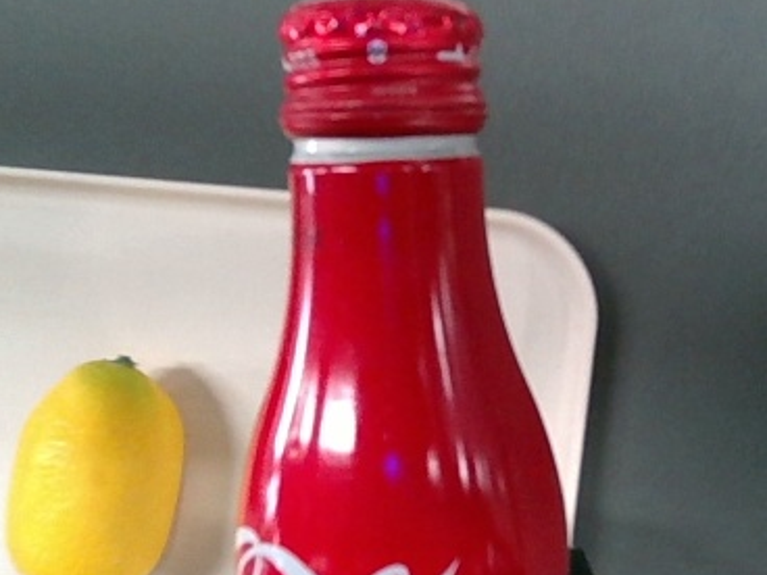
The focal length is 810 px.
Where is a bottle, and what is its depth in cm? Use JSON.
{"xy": [405, 561], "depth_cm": 9.7}
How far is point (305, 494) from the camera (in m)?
0.099
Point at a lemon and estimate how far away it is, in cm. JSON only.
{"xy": [96, 482], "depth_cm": 24.0}
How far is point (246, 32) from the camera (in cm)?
29.4
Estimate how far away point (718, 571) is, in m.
0.261
